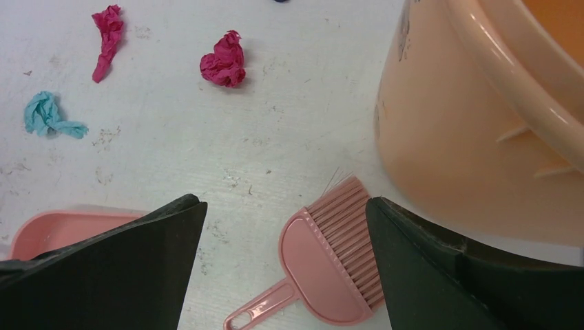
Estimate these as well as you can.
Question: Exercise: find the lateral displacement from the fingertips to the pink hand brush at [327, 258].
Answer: Right by 41 millimetres

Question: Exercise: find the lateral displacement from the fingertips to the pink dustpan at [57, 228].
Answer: Left by 260 millimetres

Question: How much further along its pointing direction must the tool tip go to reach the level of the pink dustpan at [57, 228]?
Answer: Roughly 78 millimetres

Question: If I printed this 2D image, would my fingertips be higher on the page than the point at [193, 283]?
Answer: Yes

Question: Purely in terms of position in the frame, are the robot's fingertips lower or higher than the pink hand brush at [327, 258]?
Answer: Higher

